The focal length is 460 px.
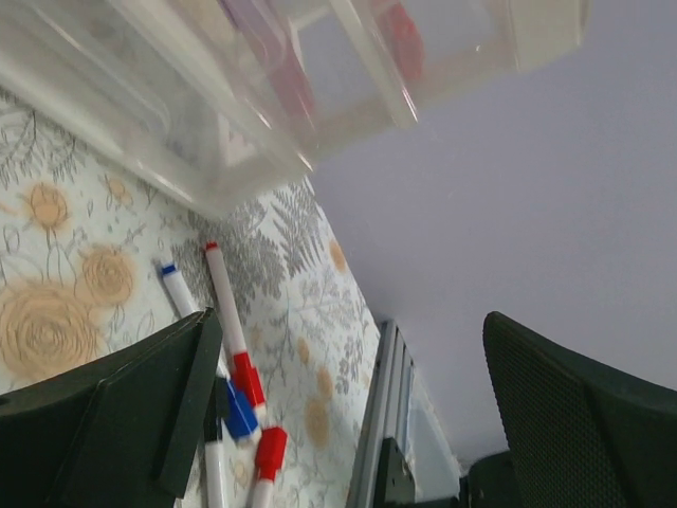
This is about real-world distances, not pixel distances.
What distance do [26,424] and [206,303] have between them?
0.217 meters

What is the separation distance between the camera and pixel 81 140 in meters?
0.229

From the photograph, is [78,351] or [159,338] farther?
[78,351]

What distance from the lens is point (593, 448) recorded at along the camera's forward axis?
7.7 centimetres

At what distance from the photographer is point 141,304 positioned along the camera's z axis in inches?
9.01

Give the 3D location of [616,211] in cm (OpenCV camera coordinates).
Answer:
(34.9, -5.4, 55.7)

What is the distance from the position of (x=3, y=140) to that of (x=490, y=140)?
49.3 centimetres

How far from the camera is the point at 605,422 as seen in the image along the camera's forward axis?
74mm

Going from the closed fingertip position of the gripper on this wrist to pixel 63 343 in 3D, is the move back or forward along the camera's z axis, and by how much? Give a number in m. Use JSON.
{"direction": "forward", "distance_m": 0.035}

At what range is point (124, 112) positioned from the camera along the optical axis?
253 millimetres

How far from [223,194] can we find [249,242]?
67 millimetres

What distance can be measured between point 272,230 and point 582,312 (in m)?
0.464

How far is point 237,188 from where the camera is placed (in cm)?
28.7

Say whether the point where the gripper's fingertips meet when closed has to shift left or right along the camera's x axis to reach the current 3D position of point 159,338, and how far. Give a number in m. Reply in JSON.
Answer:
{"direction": "left", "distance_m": 0.048}

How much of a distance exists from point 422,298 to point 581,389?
57.2cm

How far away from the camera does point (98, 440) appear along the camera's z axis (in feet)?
0.264

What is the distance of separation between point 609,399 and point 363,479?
36.4 cm

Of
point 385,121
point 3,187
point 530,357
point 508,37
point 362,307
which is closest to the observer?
point 530,357

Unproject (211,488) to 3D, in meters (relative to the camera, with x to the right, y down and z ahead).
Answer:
(-0.062, 0.114, 0.222)

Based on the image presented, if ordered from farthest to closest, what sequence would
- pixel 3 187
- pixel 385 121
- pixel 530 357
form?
pixel 385 121 > pixel 3 187 > pixel 530 357

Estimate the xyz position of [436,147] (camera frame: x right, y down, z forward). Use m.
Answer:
(0.122, -0.132, 0.563)

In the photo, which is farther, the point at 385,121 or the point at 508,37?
the point at 385,121

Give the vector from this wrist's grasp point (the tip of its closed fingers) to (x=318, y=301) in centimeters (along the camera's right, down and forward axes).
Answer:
(-2.2, 2.5, 28.9)

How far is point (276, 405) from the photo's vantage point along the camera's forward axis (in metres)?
0.308

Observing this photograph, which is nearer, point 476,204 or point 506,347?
point 506,347

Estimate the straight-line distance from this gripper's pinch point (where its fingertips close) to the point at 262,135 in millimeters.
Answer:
127

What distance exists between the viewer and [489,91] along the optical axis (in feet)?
1.740
